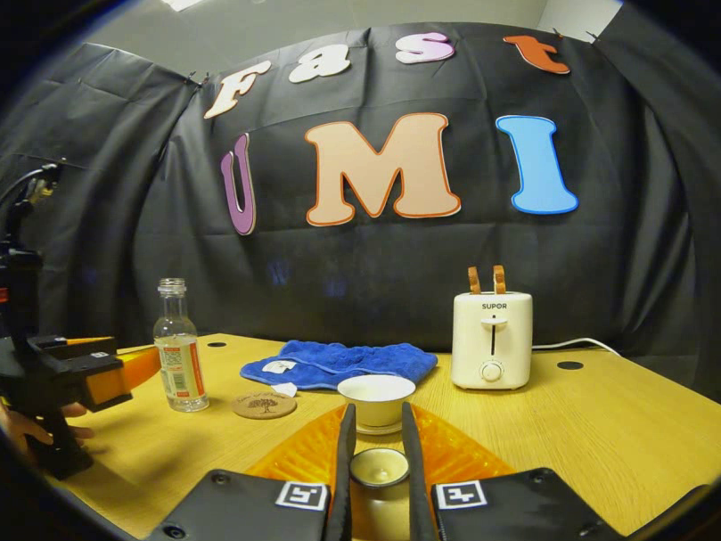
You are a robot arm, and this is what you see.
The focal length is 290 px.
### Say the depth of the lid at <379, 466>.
~0.091 meters

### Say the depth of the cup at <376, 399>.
~0.281 meters

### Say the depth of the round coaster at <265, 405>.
~0.347 meters

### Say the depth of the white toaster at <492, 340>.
~0.371 meters

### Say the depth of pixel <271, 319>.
~0.801 meters

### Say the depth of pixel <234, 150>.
~0.696 meters

